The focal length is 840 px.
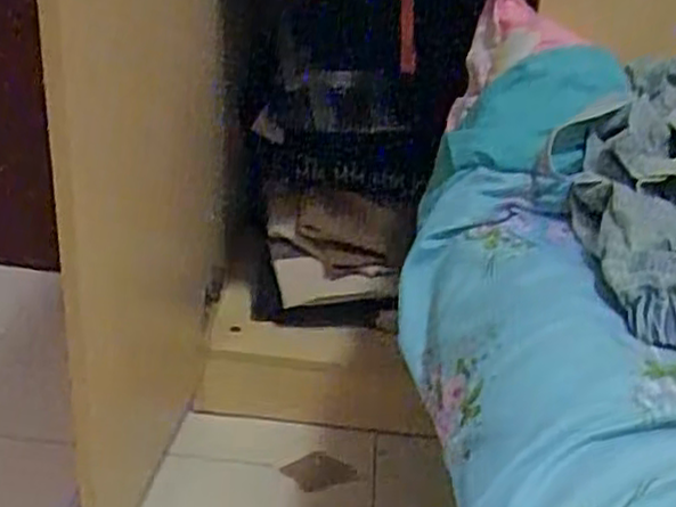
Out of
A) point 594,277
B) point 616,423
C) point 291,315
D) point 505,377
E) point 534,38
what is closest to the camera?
point 616,423

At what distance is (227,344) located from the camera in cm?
117.9

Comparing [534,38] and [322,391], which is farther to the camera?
[322,391]

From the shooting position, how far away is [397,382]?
1.161 m

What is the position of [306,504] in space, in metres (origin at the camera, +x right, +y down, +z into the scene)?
(-0.040, 0.316, 1.058)

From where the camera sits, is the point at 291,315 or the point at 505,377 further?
the point at 291,315

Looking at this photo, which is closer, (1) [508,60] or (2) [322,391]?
(1) [508,60]

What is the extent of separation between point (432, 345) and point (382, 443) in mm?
465

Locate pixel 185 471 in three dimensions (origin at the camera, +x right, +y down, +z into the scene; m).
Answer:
(-0.199, 0.284, 1.100)

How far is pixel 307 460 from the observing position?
1.111 m

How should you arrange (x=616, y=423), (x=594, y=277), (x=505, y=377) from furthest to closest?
(x=594, y=277)
(x=505, y=377)
(x=616, y=423)

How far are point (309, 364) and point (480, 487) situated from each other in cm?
66.1

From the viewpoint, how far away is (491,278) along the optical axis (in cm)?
69.3

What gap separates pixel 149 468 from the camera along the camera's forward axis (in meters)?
1.113

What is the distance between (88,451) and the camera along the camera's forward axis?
1133 mm

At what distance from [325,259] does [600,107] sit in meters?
0.507

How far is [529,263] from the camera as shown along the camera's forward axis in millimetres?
690

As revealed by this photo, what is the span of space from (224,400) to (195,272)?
18.4 cm

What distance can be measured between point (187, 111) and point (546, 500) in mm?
643

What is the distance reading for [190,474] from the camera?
109.5 centimetres

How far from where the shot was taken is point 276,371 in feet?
3.882

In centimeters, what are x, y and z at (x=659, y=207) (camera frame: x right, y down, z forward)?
(27.3, -3.9, 70.3)

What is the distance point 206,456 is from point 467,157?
57.7cm
